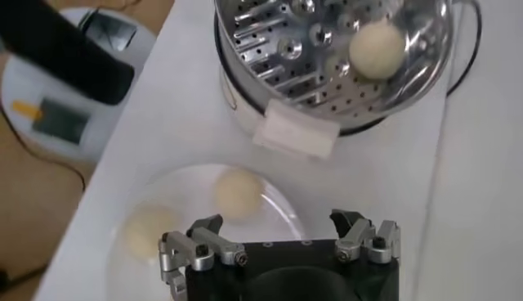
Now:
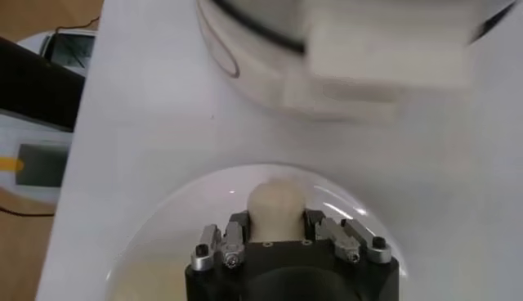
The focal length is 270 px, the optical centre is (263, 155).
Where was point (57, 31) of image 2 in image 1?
[98, 10]
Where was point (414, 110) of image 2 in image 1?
[344, 157]
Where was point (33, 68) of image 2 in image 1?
[77, 42]
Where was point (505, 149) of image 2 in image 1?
[394, 197]
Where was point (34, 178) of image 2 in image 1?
[48, 129]
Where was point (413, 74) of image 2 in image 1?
[307, 147]
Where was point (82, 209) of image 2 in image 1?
[114, 166]
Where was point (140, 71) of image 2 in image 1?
[172, 86]
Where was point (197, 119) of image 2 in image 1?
[202, 127]
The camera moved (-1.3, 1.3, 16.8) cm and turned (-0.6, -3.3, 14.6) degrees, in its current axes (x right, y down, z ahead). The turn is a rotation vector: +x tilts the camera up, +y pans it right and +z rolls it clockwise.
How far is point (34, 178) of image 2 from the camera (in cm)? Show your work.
Same point in image 1: (48, 129)
Lens distortion: small
Corrected for the turn = (48, 129) rotated by (0.6, 3.3, -14.6) degrees = (72, 178)
Shift in x = 72 − 34 = 38 px
Pixels from centre = 72 − 263 = -191 px
Depth = (focal length × move right − pixels from centre × move ahead) / shift = (270 × (-1.3) − (-191) × 16.8) / 38 = (-351 − (-3208.8)) / 38 = 2857.8 / 38 = 75.2 cm
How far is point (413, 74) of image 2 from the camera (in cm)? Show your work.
Same point in image 1: (307, 147)
Lens distortion: small
Corrected for the turn = (307, 147) rotated by (0.6, 3.3, -14.6) degrees = (319, 131)
Shift in x = 319 − 413 = -94 px
Pixels from centre = 319 − 263 = 56 px
Depth = (focal length × move right − pixels from centre × move ahead) / shift = (270 × (-1.3) − 56 × 16.8) / (-94) = (-351 − 940.8) / (-94) = -1291.8 / (-94) = 13.7 cm
